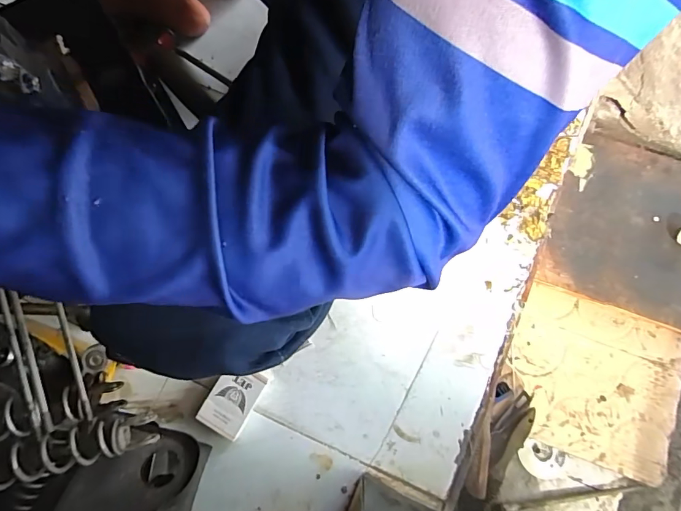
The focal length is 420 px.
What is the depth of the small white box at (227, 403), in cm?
55.4
